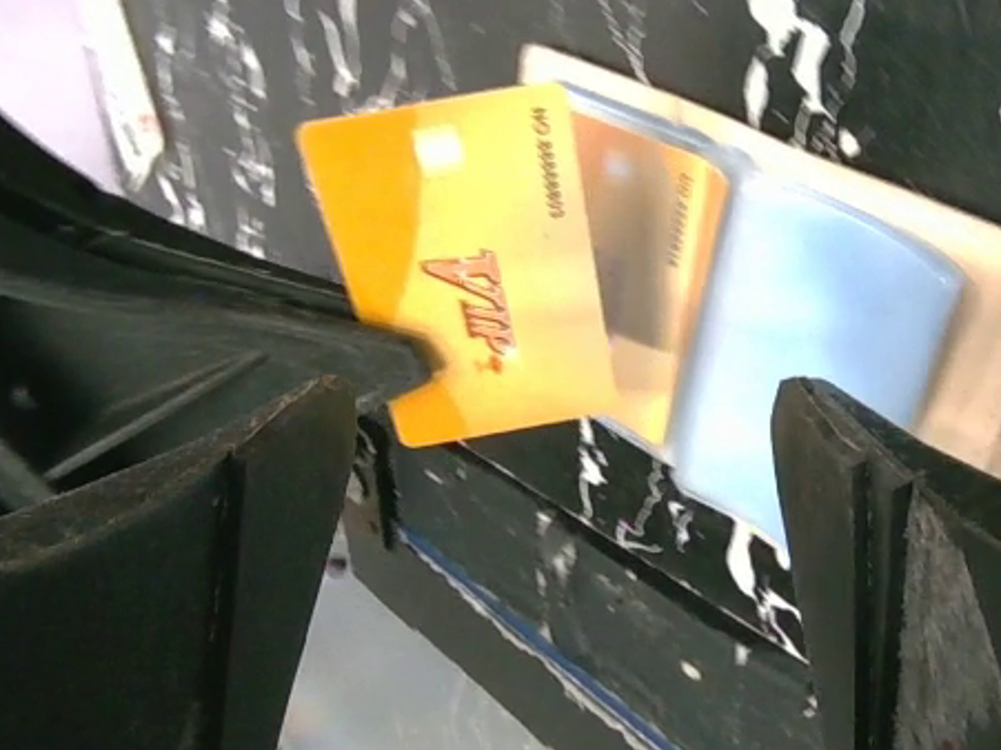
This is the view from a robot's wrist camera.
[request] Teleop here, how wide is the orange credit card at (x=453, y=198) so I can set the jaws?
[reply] 53 mm
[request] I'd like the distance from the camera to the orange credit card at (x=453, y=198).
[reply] Roughly 180 mm.
